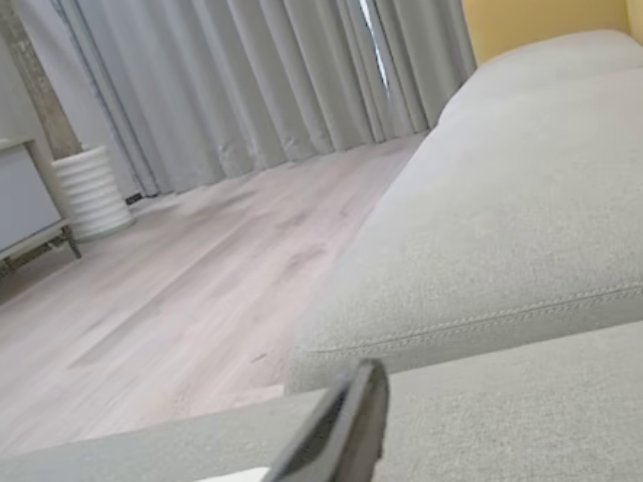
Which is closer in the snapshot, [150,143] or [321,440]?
[321,440]

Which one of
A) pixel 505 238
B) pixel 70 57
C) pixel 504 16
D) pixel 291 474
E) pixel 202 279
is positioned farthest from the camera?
pixel 70 57

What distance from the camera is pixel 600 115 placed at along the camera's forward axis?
3.291 feet

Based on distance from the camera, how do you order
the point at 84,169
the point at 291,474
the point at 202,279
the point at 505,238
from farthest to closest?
the point at 84,169
the point at 202,279
the point at 505,238
the point at 291,474

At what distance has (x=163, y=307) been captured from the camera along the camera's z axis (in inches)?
85.22

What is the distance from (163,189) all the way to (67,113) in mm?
702

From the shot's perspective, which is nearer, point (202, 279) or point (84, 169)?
point (202, 279)

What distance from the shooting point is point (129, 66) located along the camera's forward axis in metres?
4.113

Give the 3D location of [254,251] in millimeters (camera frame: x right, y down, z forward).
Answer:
(-200, 39, 2427)

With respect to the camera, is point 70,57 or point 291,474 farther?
point 70,57

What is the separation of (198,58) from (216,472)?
12.484 ft

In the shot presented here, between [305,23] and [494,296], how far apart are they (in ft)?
11.170

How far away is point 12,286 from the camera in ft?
10.166

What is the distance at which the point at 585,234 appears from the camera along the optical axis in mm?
597

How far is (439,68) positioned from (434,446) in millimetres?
3509

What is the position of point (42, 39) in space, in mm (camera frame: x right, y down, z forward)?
(-1240, -915, 3873)

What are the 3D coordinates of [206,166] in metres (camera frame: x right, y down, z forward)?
(-0.578, -0.387, 4.189)

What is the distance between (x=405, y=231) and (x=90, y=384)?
3.956 ft

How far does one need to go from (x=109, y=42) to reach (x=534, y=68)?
2760 millimetres

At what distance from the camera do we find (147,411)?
1507 millimetres

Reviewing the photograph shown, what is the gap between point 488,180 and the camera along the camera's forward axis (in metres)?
0.839

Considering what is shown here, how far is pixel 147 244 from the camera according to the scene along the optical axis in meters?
3.097

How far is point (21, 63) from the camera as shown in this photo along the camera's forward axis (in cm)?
347.1
